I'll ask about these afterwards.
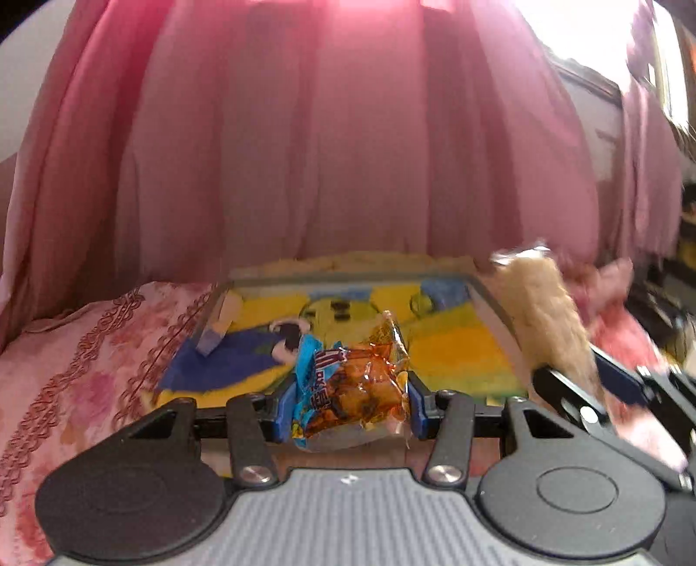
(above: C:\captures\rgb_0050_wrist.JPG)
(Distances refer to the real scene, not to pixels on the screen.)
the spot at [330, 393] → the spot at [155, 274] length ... 0.534 meters
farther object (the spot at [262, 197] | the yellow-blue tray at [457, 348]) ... The spot at [262, 197]
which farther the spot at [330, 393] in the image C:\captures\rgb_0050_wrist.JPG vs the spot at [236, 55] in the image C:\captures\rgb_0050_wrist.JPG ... The spot at [236, 55] in the image C:\captures\rgb_0050_wrist.JPG
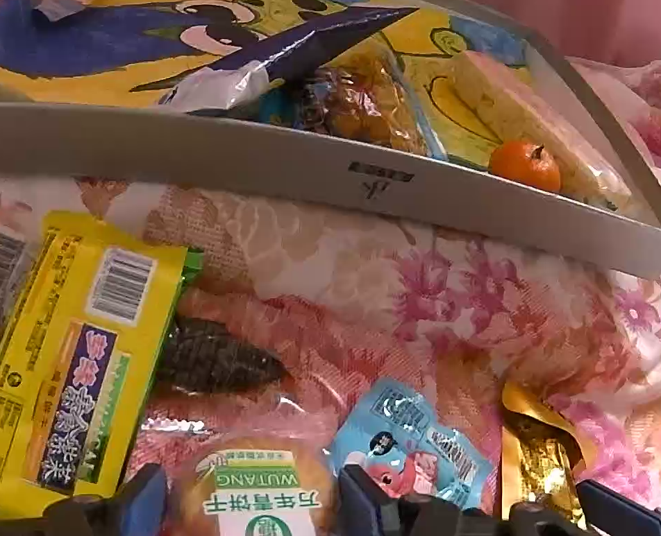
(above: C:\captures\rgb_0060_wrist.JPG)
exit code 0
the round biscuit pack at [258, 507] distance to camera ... 0.124 meters
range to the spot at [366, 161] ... 0.183 meters
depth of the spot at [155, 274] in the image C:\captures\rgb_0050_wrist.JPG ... 0.518 meters
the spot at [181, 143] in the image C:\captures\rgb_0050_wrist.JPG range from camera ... 0.423 meters
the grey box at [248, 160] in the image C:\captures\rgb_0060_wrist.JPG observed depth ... 0.182 meters
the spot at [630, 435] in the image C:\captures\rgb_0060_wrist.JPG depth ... 0.249 meters
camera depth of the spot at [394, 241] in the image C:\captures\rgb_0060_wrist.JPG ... 0.214 meters
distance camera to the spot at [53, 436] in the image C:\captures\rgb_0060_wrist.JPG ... 0.131 meters
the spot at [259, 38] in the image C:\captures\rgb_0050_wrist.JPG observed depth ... 0.418 meters
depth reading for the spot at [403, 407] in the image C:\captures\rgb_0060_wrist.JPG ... 0.203 meters
